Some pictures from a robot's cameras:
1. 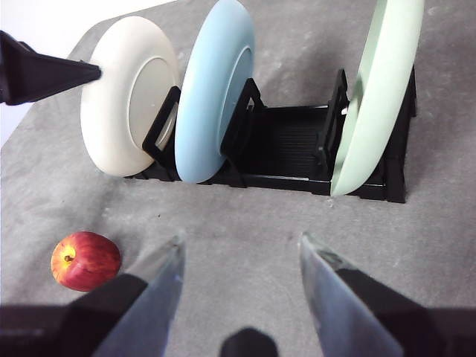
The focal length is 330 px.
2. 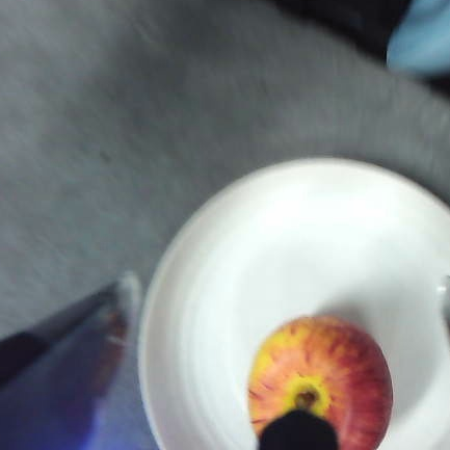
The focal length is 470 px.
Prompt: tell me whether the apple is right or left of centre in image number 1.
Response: left

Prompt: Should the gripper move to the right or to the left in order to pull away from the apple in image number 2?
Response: left

